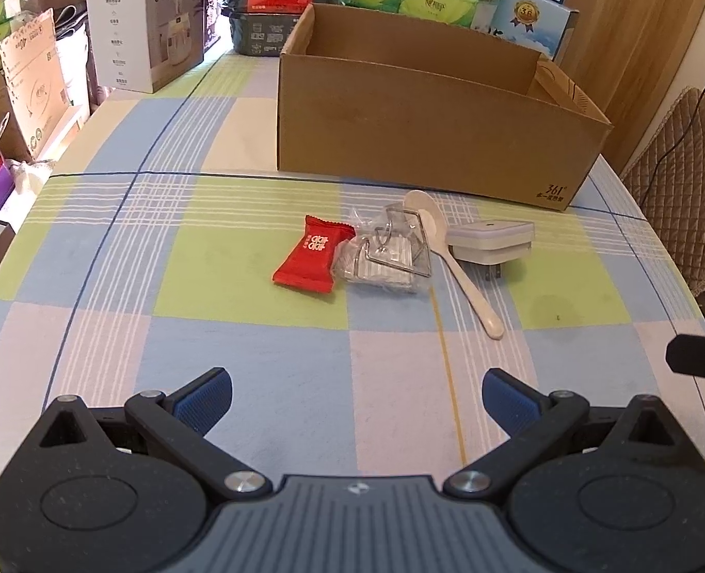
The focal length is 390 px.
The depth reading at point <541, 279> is three hundred thirty-nine millimetres.
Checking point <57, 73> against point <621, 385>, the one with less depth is point <621, 385>.
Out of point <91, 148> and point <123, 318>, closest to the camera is point <123, 318>.
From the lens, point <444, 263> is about three hundred thirty-three millimetres away.
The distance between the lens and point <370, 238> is three hundred eight millimetres.
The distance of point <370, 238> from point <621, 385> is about two hundred sixty millimetres.
